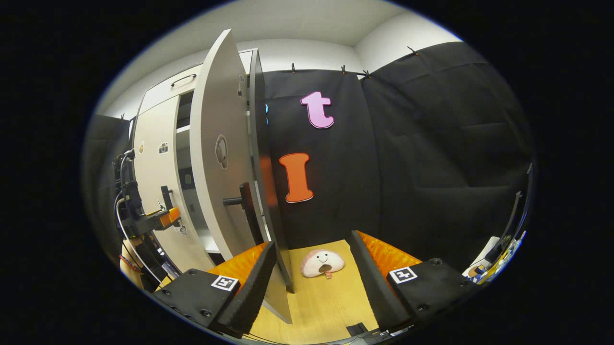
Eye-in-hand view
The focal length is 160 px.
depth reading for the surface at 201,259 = 17.4 cm
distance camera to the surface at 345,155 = 44.5 cm
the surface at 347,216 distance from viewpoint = 46.1 cm
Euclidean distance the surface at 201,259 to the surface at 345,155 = 46.1 cm
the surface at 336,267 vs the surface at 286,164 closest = the surface at 336,267
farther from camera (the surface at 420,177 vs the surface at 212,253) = the surface at 420,177
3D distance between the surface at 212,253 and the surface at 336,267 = 25.9 cm
